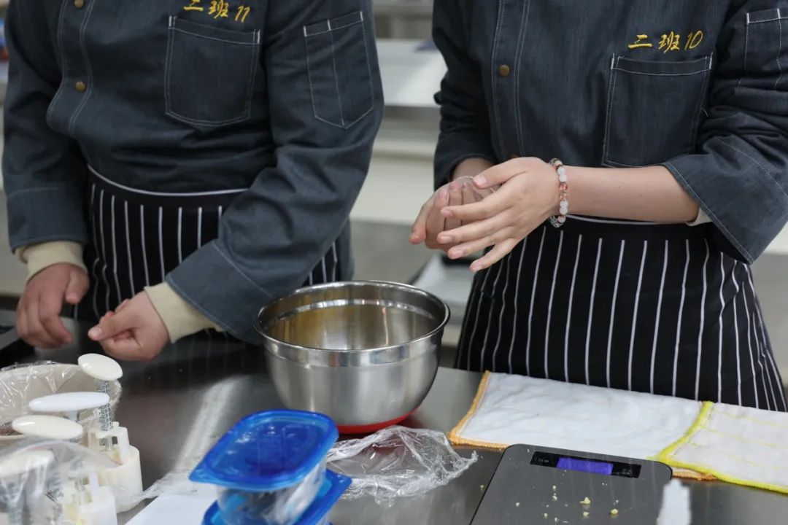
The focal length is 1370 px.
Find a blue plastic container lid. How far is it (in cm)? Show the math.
Pixel: (268, 451)
Opposite edges: (189, 477), (335, 429)
Span in pixels = √((335 - 189)² + (477 - 429)²) = 154 px
Real span ≈ 15.2 cm
Depth = focal length · real span / span in pixels = 1370 · 15.2 / 154 = 135.2 cm
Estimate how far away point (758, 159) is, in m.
1.70
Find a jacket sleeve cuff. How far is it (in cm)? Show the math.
Pixel: (219, 290)
Opposite edges: (186, 258), (262, 337)
Span in pixels = √((262 - 186)² + (337 - 258)²) = 110 px
Real span ≈ 14.4 cm
Depth = focal length · real span / span in pixels = 1370 · 14.4 / 110 = 179.3 cm
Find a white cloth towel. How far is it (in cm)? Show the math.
Pixel: (574, 418)
Opposite edges: (468, 413), (692, 423)
Span in pixels = √((692 - 468)² + (423 - 413)²) = 224 px
Real span ≈ 27.7 cm
Depth = focal length · real span / span in pixels = 1370 · 27.7 / 224 = 169.4 cm
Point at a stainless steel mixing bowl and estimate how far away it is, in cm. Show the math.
Pixel: (354, 350)
Opposite edges: (265, 352), (439, 348)
Span in pixels = √((439 - 265)² + (352 - 348)²) = 174 px
Real span ≈ 20.6 cm
Depth = focal length · real span / span in pixels = 1370 · 20.6 / 174 = 162.2 cm
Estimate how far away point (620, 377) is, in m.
1.88
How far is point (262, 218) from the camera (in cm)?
180.9
